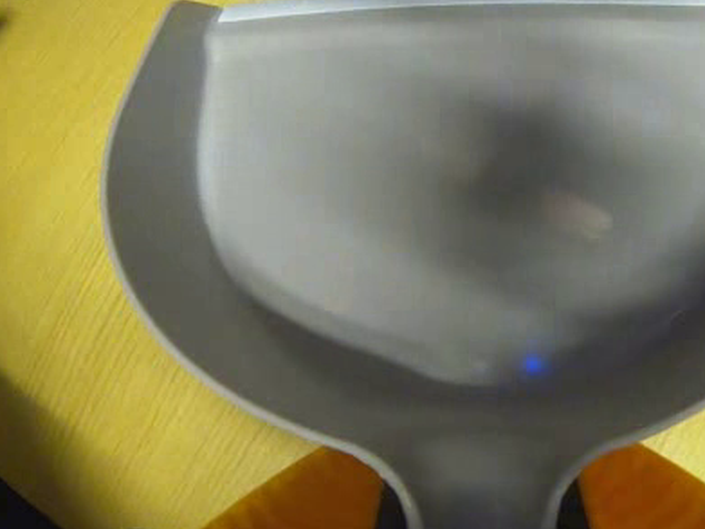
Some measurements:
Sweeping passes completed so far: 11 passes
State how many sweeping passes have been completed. 11 passes have been completed so far.
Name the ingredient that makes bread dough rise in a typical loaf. Yeast
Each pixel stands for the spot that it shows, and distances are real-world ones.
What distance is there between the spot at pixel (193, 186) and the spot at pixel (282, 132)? 1.4 inches
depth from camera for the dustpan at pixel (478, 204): 6.6 inches
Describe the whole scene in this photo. A grey dustpan fills most of the view, above a yellowish wooden surface. Orange gripper parts show at the bottom edge, and a small blue spot of light is visible on the dustpan.
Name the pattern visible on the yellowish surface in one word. Woodgrain
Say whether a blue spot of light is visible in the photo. Yes, there is one.
